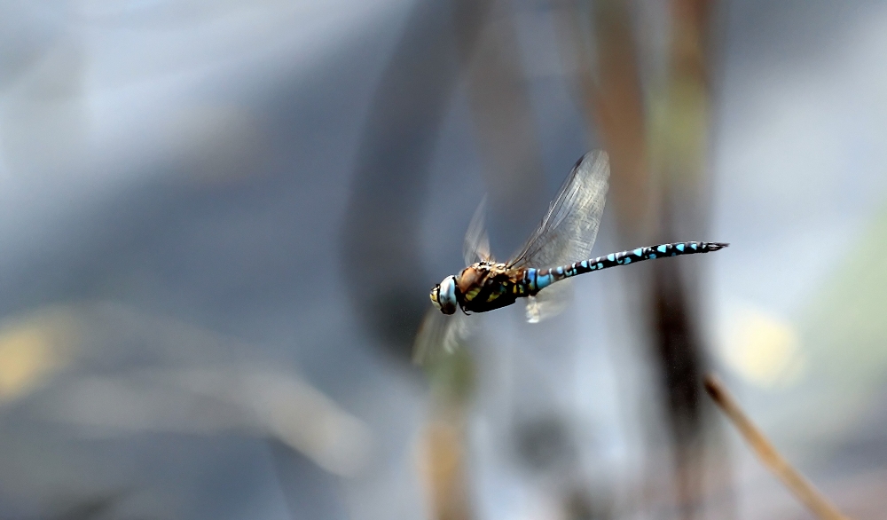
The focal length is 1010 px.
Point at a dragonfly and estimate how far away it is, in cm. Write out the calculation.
Position in the image: (533, 262)
Edge pixels: (416, 336), (725, 243)
Span in pixels = √((725 − 416)² + (336 − 243)²) = 323 px
Actual span ≈ 6.8 cm
Distance from the camera = focal length × actual span / span in pixels = 1010 × 6.8 / 323 = 21.3 cm
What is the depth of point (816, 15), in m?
0.316
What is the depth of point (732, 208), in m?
0.302
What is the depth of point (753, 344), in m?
0.277
